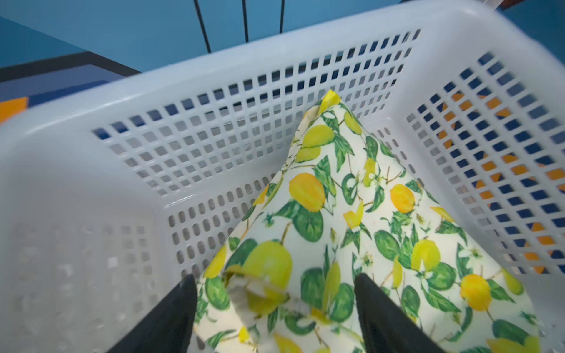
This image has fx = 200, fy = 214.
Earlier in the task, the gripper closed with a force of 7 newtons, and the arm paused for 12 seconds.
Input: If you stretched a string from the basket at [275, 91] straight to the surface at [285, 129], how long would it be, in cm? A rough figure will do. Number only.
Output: 4
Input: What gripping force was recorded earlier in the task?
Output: The recorded gripping force was 7 newtons.
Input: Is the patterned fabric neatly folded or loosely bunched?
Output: Loosely bunched
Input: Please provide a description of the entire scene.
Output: A white plastic basket with perforated sides holds a piece of white fabric printed with yellow lemons and green leaves. Two dark, blurred gripper fingers appear at the bottom edge of the image. Blue surfaces are visible behind the basket, and patches of orange can be seen through its holes on the right.
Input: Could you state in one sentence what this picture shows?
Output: The picture shows a gripper positioned over a lemon-print cloth lying in a white perforated plastic basket.
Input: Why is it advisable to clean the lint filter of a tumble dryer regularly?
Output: Regular cleaning maintains good airflow and reduces the risk of fire.
